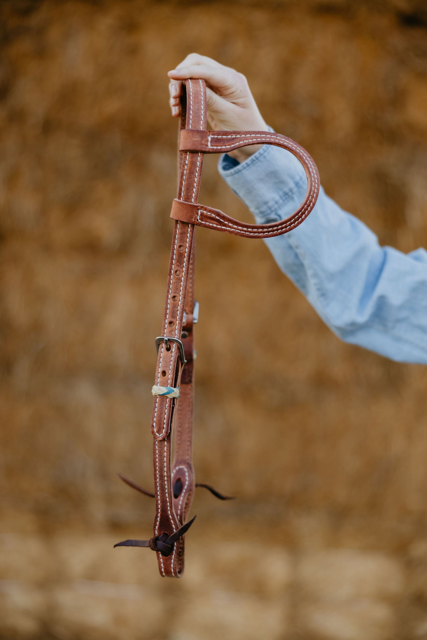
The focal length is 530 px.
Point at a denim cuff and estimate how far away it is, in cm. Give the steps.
Pixel: (266, 182)
Edges: (218, 162), (303, 198)
Size in pixels = √((303 - 218)² + (198 - 162)²) = 92 px
Physical size ≈ 9.5 cm
Depth = focal length × physical size / size in pixels = 530 × 9.5 / 92 = 54.7 cm
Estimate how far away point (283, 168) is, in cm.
53.5
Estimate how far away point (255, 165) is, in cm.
53.5
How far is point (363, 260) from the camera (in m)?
0.591
